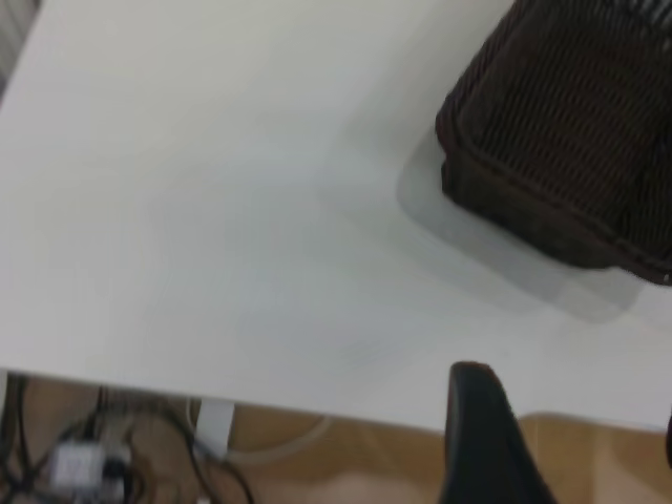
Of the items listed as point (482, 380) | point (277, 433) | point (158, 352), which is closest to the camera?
point (482, 380)

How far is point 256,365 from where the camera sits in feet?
1.51

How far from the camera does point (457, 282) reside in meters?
0.49

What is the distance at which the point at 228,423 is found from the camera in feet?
3.86

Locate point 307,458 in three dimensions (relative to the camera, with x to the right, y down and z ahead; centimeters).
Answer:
(-6.5, 36.0, 116.9)

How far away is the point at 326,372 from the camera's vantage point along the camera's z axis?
461mm

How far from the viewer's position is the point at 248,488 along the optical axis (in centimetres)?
114.5

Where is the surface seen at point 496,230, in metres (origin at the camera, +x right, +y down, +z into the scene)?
(0.121, -0.023, 0.511)

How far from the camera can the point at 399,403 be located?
457mm

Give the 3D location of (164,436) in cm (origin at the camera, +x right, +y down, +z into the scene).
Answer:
(-32.0, 31.7, 116.1)

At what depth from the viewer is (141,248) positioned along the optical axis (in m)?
0.48

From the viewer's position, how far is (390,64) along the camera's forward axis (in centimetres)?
56.1

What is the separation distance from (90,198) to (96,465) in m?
0.69

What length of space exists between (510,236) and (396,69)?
17.7 centimetres

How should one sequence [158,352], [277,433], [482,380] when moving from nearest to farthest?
[482,380] < [158,352] < [277,433]

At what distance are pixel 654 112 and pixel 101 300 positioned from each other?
0.48 metres

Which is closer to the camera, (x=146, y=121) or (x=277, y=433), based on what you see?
(x=146, y=121)

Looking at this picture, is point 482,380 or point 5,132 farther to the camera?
point 5,132

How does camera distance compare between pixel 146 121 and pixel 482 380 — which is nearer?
pixel 482 380

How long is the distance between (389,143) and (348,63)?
0.08 meters

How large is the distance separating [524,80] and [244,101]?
240 mm

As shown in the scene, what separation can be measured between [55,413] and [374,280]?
893mm

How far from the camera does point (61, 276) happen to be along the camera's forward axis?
472 millimetres
